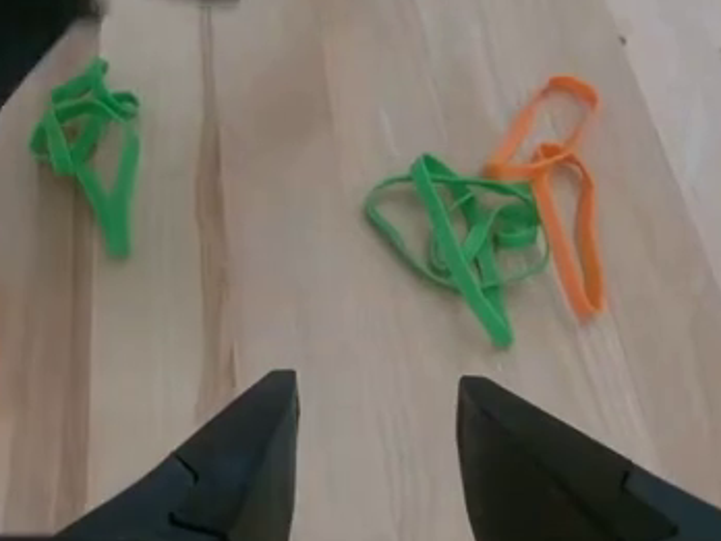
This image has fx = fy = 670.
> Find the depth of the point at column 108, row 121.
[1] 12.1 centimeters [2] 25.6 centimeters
[2]
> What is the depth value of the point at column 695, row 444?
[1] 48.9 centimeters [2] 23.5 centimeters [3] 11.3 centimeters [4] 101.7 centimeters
[2]
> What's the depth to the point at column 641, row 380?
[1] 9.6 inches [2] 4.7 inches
[1]
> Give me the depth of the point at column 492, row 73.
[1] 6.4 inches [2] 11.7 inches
[2]
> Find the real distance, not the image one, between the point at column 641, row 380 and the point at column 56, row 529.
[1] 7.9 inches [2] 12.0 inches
[1]
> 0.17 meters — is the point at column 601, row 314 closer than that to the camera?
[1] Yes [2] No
[2]
